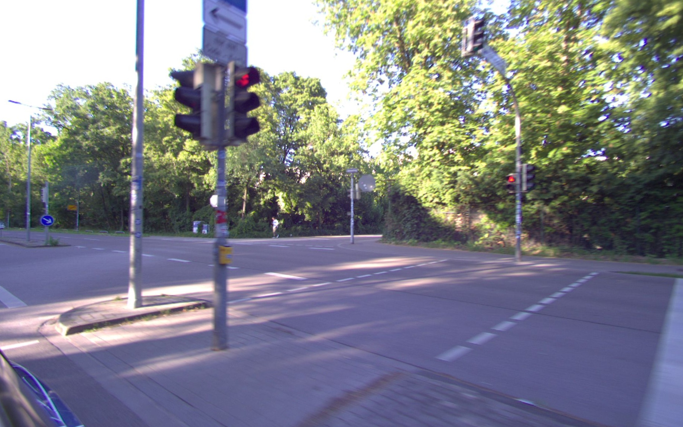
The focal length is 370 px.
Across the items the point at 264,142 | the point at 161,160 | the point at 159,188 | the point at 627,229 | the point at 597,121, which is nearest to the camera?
the point at 627,229

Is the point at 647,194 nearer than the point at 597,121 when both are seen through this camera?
Yes

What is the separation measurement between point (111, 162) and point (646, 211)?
4396cm

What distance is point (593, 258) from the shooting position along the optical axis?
13.2m

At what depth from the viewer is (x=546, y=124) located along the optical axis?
14.6m

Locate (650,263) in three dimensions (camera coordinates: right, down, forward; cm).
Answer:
(989, 156, 1190)

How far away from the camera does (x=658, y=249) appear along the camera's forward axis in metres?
12.3

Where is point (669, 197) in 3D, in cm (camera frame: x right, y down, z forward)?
(1056, -50, 1198)

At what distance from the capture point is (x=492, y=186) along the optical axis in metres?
15.9

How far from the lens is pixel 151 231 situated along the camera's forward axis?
41434 millimetres

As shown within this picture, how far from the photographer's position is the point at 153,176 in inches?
1225

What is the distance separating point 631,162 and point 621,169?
306 cm

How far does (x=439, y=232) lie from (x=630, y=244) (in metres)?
9.51

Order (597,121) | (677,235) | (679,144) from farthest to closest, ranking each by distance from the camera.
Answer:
(597,121) > (677,235) > (679,144)

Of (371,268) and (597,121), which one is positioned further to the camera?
(597,121)

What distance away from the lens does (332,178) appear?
3644 centimetres

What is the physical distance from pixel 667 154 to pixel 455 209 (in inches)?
297

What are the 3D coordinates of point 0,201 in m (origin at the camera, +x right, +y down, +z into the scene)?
(-55.29, -1.94, 59.93)

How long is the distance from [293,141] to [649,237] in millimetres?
27678

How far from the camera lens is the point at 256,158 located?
27551 mm

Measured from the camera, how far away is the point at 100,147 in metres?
37.4

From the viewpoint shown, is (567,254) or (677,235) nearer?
(677,235)

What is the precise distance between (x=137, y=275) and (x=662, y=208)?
16544 mm
